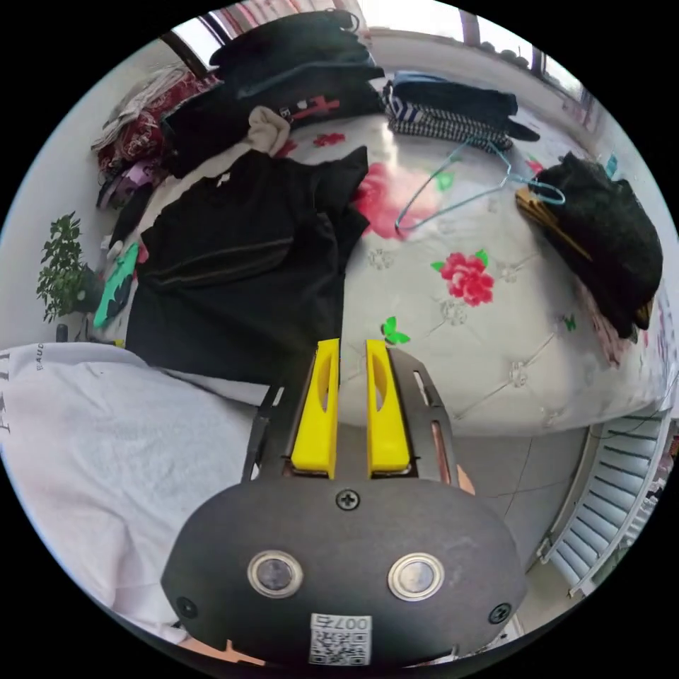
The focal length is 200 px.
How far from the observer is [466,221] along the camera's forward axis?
0.738 feet

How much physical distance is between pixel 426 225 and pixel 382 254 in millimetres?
83

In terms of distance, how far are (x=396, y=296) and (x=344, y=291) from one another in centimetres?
6.5

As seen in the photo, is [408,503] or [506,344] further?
[506,344]

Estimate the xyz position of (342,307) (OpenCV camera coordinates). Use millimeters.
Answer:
(1, -51, 244)

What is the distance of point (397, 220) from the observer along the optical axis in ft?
0.80

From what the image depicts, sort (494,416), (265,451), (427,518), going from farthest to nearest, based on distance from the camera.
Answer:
(494,416), (265,451), (427,518)

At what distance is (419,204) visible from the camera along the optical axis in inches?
9.50

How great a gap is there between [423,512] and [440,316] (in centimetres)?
21.9

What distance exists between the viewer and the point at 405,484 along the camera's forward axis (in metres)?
0.05

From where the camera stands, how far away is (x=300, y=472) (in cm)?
5.9

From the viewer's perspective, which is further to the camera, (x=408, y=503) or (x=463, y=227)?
(x=463, y=227)

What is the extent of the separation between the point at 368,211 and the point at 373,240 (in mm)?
57

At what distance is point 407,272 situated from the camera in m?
0.23

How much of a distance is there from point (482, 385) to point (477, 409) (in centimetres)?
3.0

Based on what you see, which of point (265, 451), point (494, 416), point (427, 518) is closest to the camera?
point (427, 518)

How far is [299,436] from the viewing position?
0.07 meters

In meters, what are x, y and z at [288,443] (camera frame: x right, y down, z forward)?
(-0.019, 0.034, 0.064)

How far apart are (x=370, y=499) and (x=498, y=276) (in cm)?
29.6

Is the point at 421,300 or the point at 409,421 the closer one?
the point at 409,421

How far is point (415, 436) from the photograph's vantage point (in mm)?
65

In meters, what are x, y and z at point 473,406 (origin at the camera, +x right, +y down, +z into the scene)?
(0.157, 0.068, 0.201)

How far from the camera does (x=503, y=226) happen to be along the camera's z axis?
0.700ft
